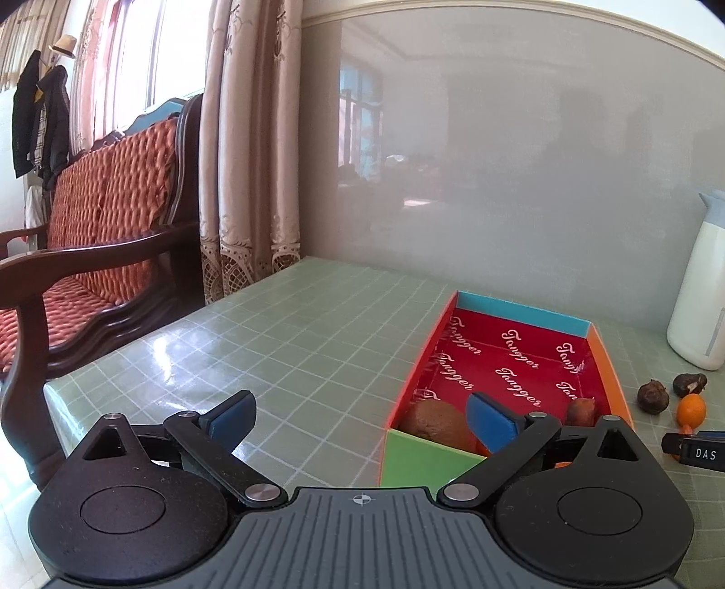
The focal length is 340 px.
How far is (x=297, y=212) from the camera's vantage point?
0.627m

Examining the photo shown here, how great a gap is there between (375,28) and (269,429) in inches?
26.02

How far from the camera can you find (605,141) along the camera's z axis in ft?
1.217

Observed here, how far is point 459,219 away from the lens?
53.5 centimetres

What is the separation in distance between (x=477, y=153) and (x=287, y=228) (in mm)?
371

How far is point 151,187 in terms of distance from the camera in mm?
640

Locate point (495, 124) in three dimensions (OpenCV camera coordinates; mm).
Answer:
(213, -302, 449)

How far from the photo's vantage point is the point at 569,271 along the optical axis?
474 millimetres

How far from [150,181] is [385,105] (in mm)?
558

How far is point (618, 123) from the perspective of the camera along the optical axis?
0.347 meters

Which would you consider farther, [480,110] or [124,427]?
[480,110]

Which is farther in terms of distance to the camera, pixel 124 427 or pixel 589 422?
pixel 589 422

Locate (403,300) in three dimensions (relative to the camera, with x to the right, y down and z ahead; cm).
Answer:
(5.8, -1.8, 46.5)

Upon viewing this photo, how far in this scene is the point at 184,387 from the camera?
265mm

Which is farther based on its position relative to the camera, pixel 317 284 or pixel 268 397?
pixel 317 284

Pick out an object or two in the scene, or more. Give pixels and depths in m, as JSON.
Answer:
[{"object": "box", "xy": [605, 364], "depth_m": 0.237}, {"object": "kiwi", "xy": [434, 418], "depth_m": 0.183}, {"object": "green checked cover", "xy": [295, 340], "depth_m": 0.353}]

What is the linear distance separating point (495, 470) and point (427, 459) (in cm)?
10.2

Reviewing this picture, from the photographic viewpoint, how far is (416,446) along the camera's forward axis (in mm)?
161
